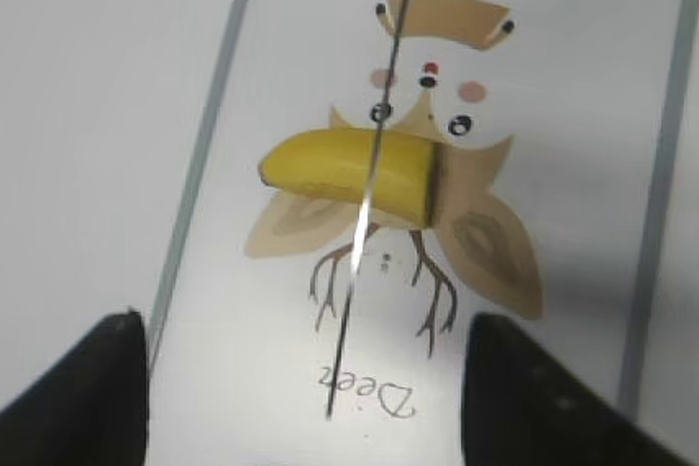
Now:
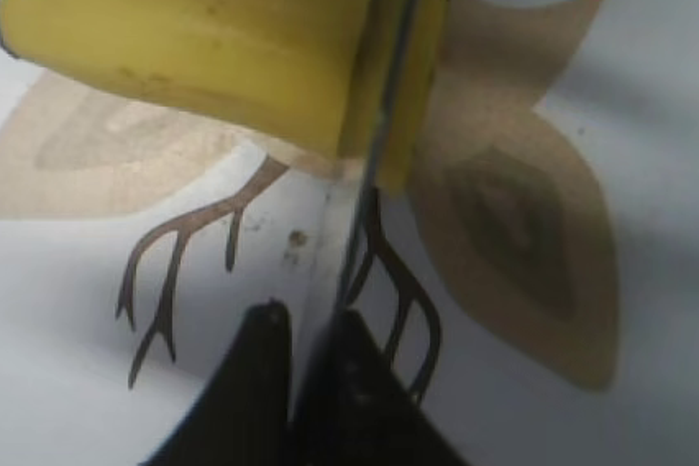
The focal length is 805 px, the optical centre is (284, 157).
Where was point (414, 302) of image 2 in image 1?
[442, 283]
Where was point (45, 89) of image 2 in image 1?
[276, 200]
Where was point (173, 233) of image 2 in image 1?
[331, 259]
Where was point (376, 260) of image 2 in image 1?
[423, 264]
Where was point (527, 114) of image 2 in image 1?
[484, 193]
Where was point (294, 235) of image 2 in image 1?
[385, 256]
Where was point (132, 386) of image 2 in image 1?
[317, 330]
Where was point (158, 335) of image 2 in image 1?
[327, 306]
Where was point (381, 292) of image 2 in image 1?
[426, 279]
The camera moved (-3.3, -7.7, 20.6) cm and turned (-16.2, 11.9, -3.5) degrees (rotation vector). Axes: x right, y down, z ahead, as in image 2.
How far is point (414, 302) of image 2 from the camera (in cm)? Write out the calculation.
Same point in image 1: (442, 283)
Lens distortion: small
Corrected for the turn = (442, 283) rotated by (16.2, -11.9, 3.5) degrees = (271, 57)
Parallax in y = 57 - 302 = -245 px
Pixels from centre = 57 - 157 = -100 px
Depth = (focal length * move down - pixels from centre * move ahead) / parallax = (805 * (-7.7) - (-100) * 20.6) / (-245) = (-6198.5 - (-2060)) / (-245) = -4138.5 / (-245) = 16.9 cm
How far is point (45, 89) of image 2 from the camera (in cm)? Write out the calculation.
Same point in image 1: (276, 200)
Lens distortion: small
Corrected for the turn = (276, 200) rotated by (16.2, -11.9, 3.5) degrees = (107, -39)
Parallax in y = -39 - 89 = -128 px
Pixels from centre = -39 - 157 = -196 px
Depth = (focal length * move down - pixels from centre * move ahead) / parallax = (805 * (-7.7) - (-196) * 20.6) / (-128) = (-6198.5 - (-4037.6)) / (-128) = -2160.9 / (-128) = 16.9 cm
